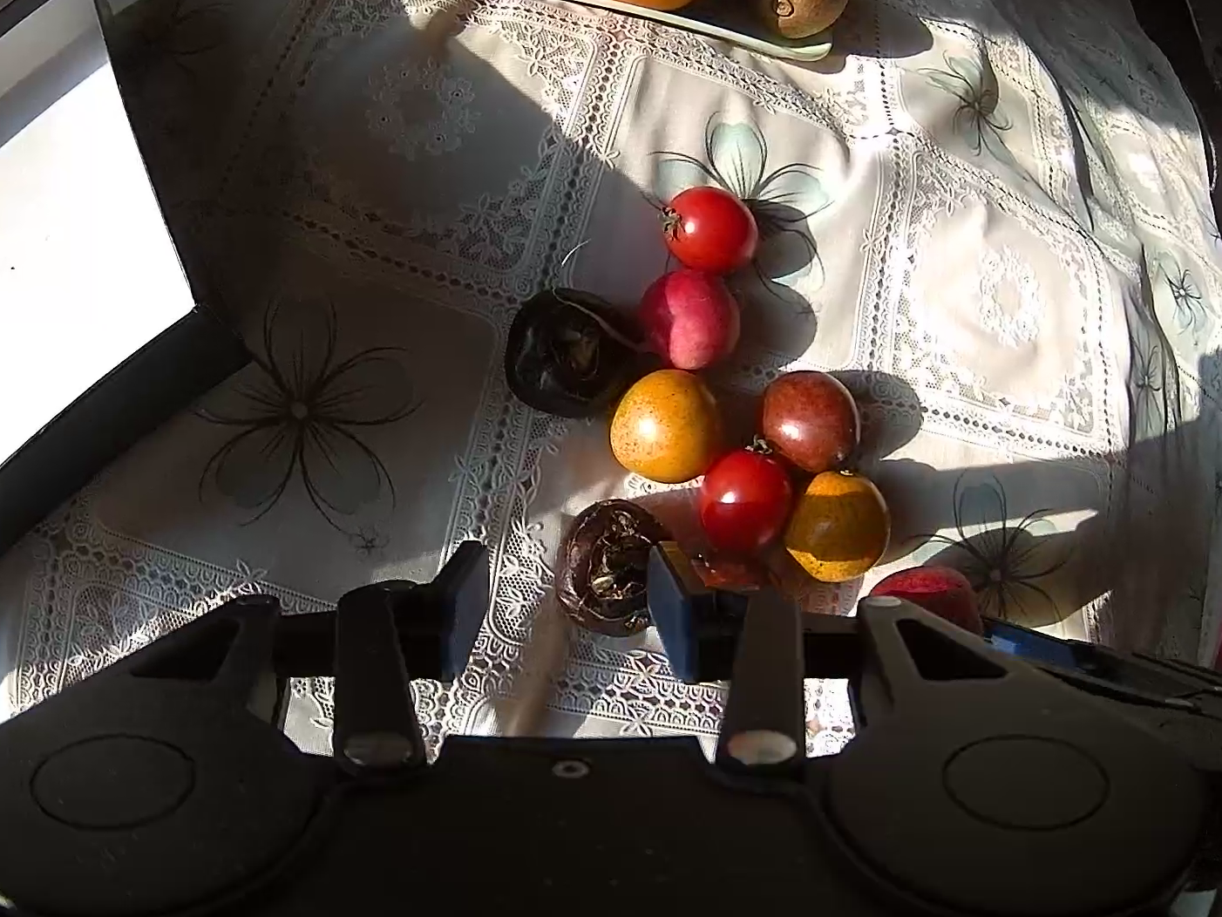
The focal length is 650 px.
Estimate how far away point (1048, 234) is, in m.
0.248
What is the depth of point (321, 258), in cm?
20.2
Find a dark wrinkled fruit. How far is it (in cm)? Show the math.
Position in the image: (610, 578)
Opposite edges: (596, 631), (622, 501)
Apparent size = √((622 - 596)² + (631 - 501)²) = 133 px
Physical size ≈ 4.2 cm
Depth = focal length · physical size / apparent size = 650 · 4.2 / 133 = 20.5 cm
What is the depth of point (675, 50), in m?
0.242
